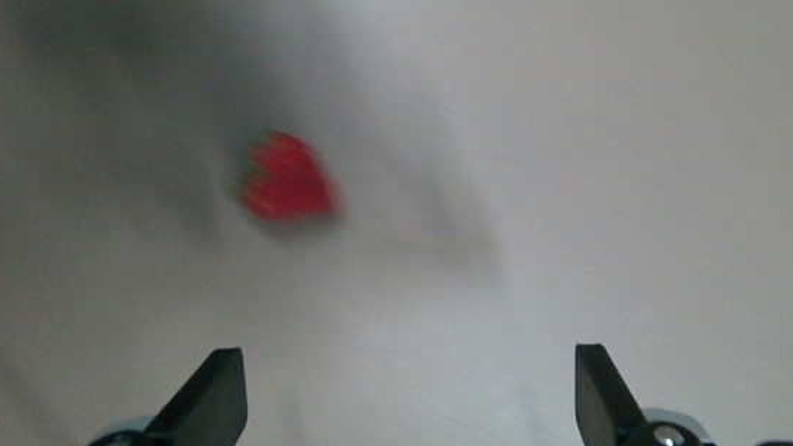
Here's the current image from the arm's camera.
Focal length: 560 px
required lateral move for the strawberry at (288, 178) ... Left
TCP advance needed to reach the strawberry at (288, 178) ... 50 millimeters
